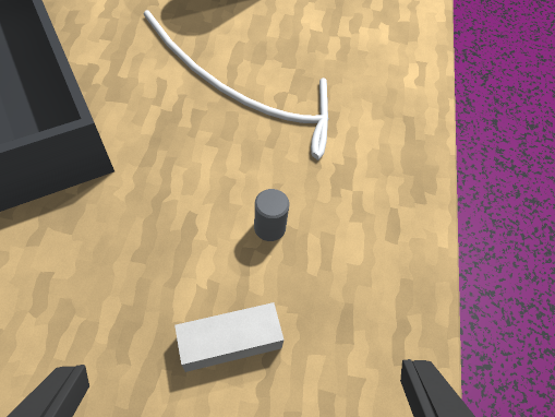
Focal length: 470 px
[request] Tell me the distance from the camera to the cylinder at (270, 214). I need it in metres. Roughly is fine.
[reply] ~0.31 metres
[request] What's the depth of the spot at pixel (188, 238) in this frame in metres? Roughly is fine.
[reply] ~0.34 metres
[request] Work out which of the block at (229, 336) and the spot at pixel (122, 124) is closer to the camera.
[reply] the block at (229, 336)
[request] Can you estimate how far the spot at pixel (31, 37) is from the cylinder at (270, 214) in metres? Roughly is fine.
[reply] ~0.29 metres
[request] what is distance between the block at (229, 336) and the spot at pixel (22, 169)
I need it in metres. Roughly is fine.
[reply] ~0.18 metres
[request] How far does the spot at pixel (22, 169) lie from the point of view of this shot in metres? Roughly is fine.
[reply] ~0.32 metres
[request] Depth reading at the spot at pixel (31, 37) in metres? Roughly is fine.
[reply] ~0.43 metres
